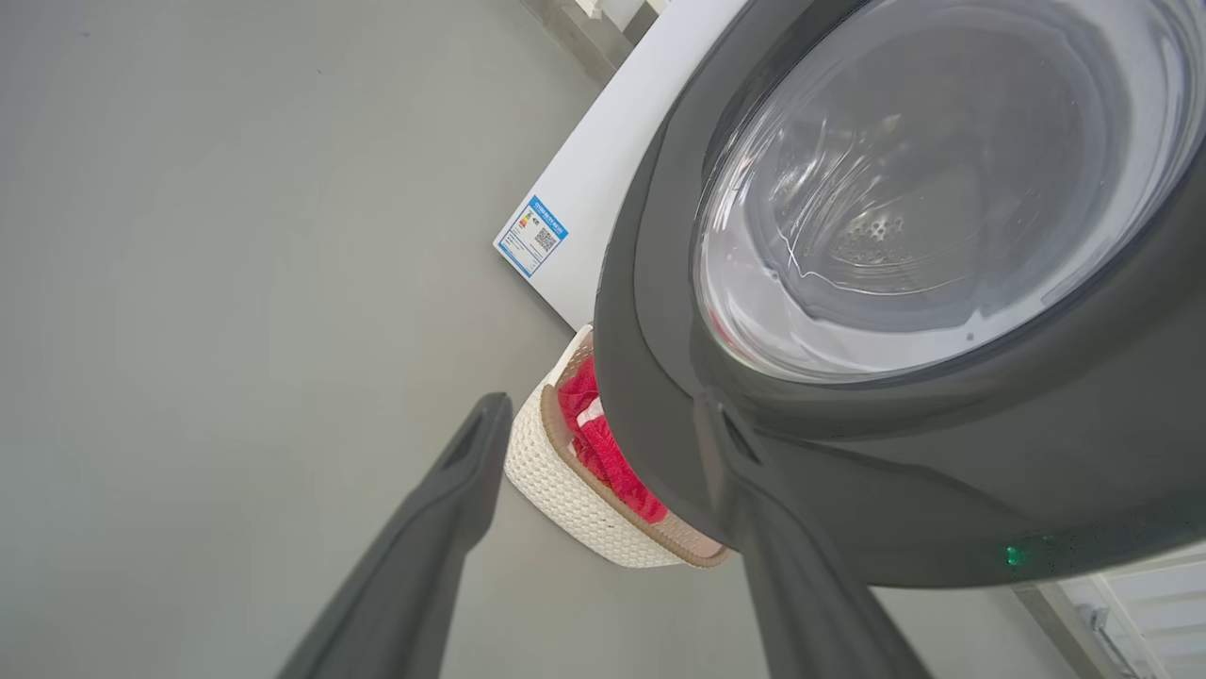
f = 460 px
How far apart, point to point, are the small blue label at (533, 237) and the basket at (638, 543)? I need it in cm. Answer in JSON. -> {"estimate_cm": 41.7}
Which one's nearer, the basket or the small blue label? Answer in JSON. -> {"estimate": "basket"}
How much is the width of the small blue label? I need it in cm. Answer in JSON. -> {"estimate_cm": 6.9}
